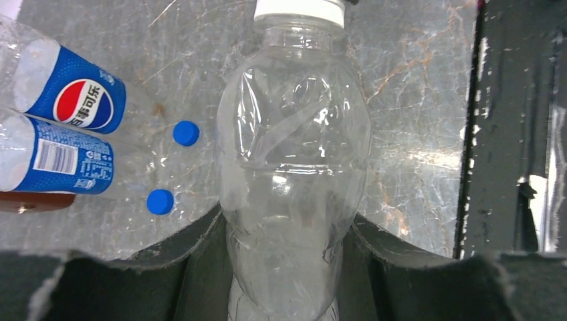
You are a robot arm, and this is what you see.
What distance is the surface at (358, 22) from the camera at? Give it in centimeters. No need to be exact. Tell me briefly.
The surface at (358, 22) has a depth from the camera of 32 centimeters.
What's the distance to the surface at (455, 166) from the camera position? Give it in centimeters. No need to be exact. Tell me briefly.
The camera is separated from the surface at (455, 166) by 27 centimeters.
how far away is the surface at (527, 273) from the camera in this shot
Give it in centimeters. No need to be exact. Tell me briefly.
From where the picture was taken, the surface at (527, 273) is about 3 centimeters away.
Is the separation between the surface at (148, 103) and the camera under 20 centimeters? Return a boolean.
false
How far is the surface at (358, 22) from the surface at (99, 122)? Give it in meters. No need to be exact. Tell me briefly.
The Euclidean distance from the surface at (358, 22) to the surface at (99, 122) measures 0.29 meters.
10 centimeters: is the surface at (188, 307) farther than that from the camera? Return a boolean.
false
